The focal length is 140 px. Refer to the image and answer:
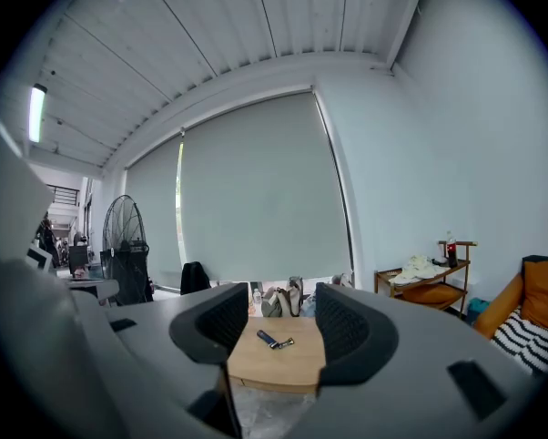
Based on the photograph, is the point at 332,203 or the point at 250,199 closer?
the point at 332,203

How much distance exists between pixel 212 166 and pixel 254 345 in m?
1.584

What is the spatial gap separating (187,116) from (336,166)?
1.899 m

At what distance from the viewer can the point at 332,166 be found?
110.9 centimetres

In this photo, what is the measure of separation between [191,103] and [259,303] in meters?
2.348

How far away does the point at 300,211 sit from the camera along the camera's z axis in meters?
1.145

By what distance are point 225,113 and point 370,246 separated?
203.6 cm

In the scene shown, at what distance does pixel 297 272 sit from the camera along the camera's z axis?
1119 mm

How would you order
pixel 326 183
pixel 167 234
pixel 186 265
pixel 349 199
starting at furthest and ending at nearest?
1. pixel 167 234
2. pixel 186 265
3. pixel 326 183
4. pixel 349 199

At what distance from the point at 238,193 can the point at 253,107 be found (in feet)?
3.437

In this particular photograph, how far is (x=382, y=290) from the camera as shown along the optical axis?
0.765 m

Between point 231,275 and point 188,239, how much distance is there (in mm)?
642

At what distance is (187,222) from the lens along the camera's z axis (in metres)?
1.416

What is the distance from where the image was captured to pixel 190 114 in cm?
136.3

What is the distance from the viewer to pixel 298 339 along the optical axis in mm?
610

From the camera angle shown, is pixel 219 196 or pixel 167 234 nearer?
pixel 219 196

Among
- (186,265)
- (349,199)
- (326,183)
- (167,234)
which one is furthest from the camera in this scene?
(167,234)

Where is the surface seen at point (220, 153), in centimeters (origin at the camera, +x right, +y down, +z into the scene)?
(-58.1, -71.2, 136.4)

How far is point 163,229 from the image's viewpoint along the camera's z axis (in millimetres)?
1493

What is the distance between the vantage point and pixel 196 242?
1.381 meters

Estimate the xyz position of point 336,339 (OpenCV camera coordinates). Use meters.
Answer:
(0.036, 0.071, 0.062)

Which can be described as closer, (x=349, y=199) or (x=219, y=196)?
(x=349, y=199)

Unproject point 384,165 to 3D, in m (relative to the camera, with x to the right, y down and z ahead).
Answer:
(0.828, -0.409, 0.821)
